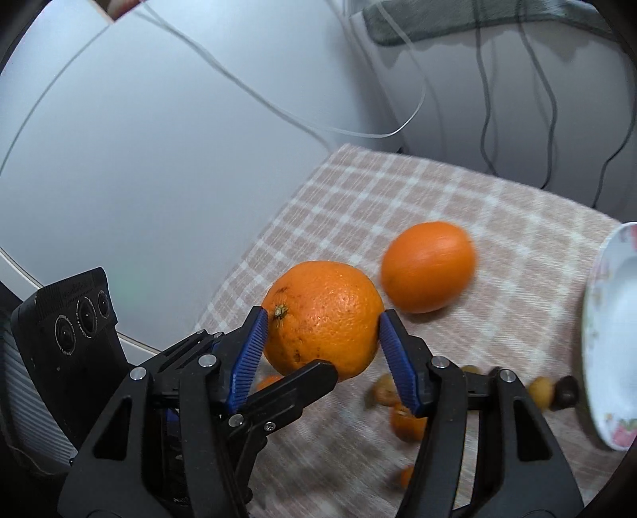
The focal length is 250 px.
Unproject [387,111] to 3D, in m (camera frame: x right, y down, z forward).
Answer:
(0.139, -0.293, 0.440)

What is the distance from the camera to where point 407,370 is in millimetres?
74

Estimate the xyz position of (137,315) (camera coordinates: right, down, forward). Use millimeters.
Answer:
(-264, 91, 271)

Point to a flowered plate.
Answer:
[597,303]

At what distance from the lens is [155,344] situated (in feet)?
0.99

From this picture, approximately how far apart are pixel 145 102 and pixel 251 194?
0.655 feet

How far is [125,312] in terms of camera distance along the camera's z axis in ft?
0.84

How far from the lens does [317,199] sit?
32.9 centimetres

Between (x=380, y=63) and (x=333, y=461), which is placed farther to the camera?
(x=380, y=63)

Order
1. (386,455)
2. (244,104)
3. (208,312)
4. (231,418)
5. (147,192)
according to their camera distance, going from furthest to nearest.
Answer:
(208,312) → (244,104) → (147,192) → (386,455) → (231,418)

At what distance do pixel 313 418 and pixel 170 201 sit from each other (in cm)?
28.7

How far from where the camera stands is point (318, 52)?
300 millimetres

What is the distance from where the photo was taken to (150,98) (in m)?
0.19

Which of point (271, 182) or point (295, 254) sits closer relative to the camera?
point (295, 254)

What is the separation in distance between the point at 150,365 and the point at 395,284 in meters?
0.19

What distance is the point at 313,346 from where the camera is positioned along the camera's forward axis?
0.345 ft

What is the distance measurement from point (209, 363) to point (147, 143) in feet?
0.90

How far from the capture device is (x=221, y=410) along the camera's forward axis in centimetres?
6.1
